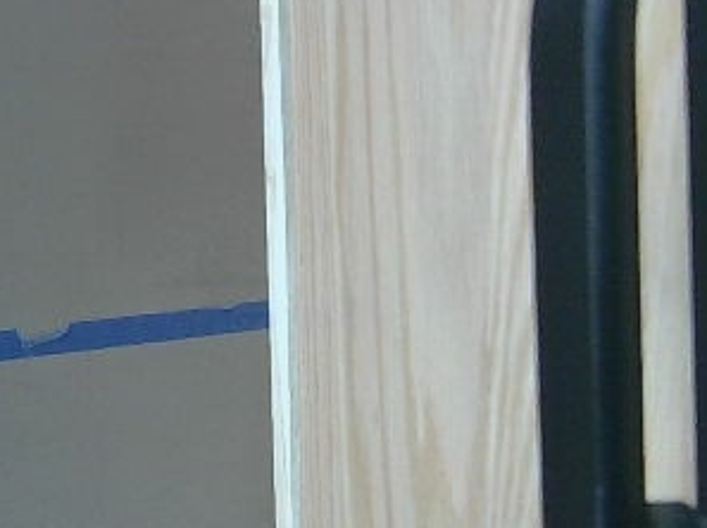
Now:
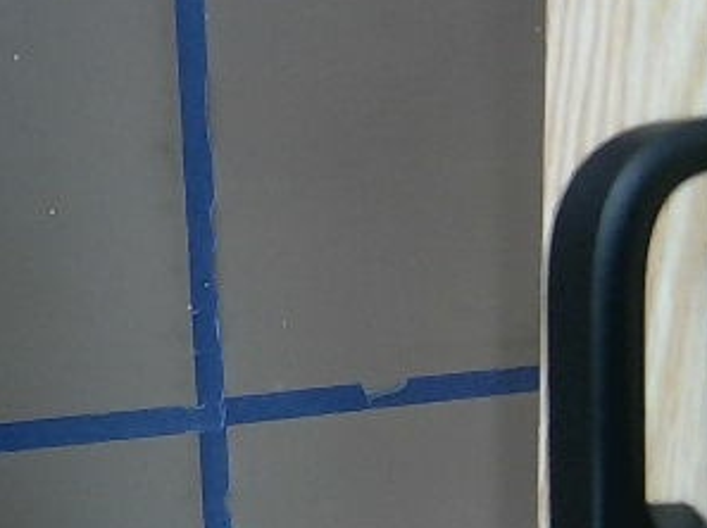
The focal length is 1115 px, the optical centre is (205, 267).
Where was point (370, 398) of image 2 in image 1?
[26, 345]
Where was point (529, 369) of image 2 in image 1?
[207, 312]
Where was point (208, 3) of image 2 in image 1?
out of view
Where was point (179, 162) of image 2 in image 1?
out of view
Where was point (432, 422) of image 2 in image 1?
[97, 370]
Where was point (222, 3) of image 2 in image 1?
out of view
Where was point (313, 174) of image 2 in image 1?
out of view
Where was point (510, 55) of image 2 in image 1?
out of view
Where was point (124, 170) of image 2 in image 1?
out of view
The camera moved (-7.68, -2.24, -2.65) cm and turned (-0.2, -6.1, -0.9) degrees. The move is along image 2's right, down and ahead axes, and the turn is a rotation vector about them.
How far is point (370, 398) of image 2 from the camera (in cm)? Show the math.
Match in image 1: (26, 345)
Lens distortion: small
Corrected for the turn = (26, 345) rotated by (0.2, 6.1, 0.9) degrees = (145, 338)
Parallax in x = 145 - 370 = -225 px
Pixels from centre = 145 - 205 = -60 px
Depth = (focal length * move right - pixels from centre * move ahead) / parallax = (1115 * (-7.68) - (-60) * (-2.65)) / (-225) = (-8563.2 - 159) / (-225) = -8722.2 / (-225) = 38.8 cm
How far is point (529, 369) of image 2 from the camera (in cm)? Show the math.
Match in image 1: (207, 312)
Lens distortion: small
Corrected for the turn = (207, 312) rotated by (0.2, 6.1, 0.9) degrees = (325, 309)
Parallax in x = 325 - 529 = -204 px
Pixels from centre = 325 - 205 = 120 px
Depth = (focal length * move right - pixels from centre * move ahead) / parallax = (1115 * (-7.68) - 120 * (-2.65)) / (-204) = (-8563.2 - (-318)) / (-204) = -8245.2 / (-204) = 40.4 cm
